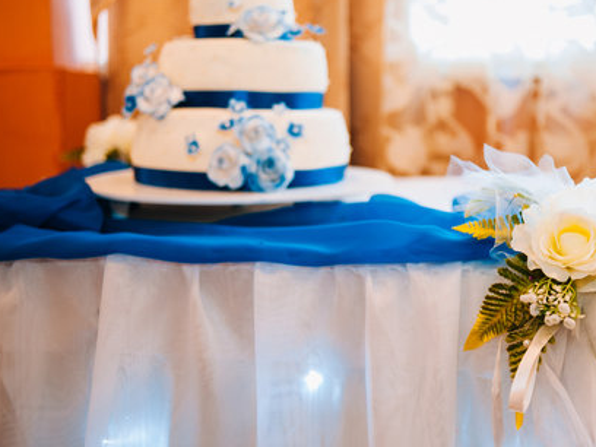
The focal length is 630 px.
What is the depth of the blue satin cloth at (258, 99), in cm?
103.2
